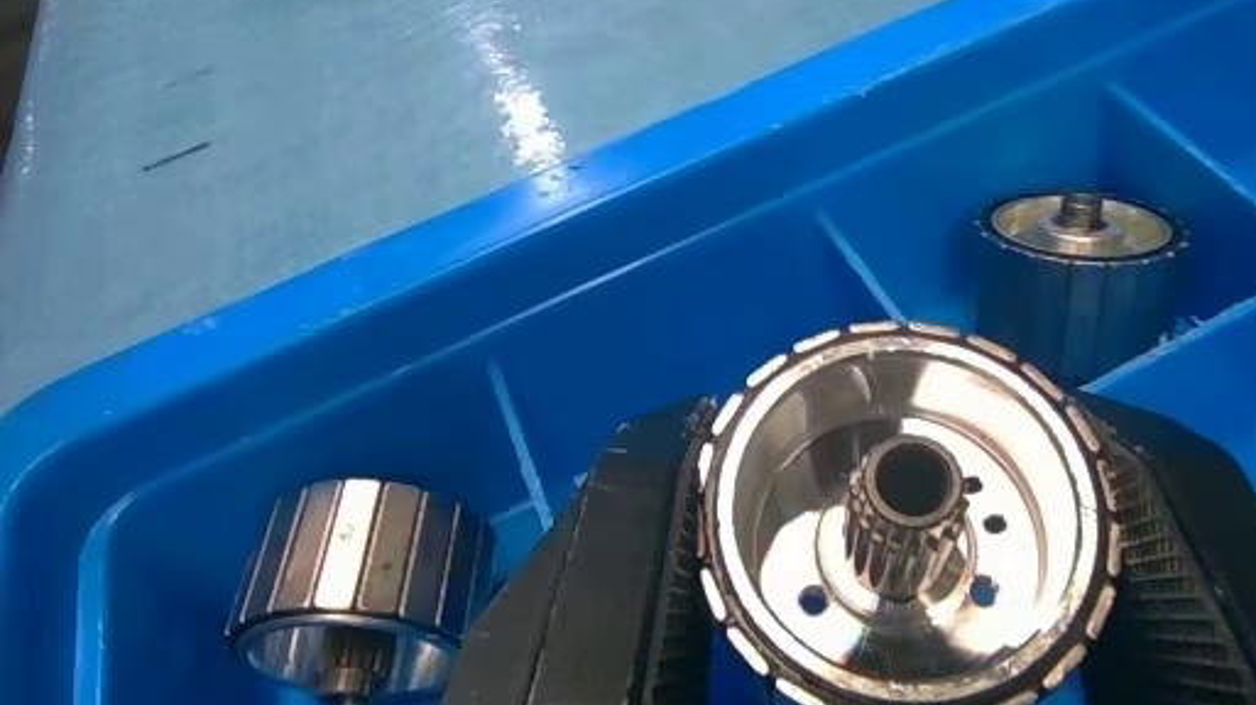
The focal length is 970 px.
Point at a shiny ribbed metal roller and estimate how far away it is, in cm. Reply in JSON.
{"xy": [368, 578], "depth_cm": 12.1}
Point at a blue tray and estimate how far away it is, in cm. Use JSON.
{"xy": [1205, 15], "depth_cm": 15.7}
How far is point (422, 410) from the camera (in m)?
0.132
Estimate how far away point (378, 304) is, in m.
0.120
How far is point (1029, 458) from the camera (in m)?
0.084
